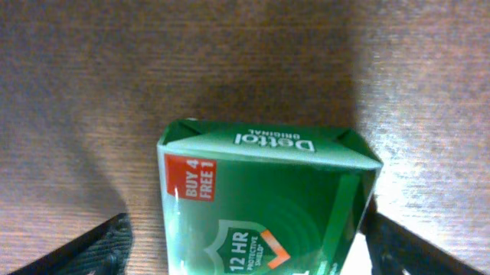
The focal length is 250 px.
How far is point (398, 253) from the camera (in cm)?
6.7
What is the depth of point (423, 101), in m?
0.077
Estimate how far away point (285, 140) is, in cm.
6.8
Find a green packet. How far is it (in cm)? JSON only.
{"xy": [268, 184], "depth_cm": 5.9}
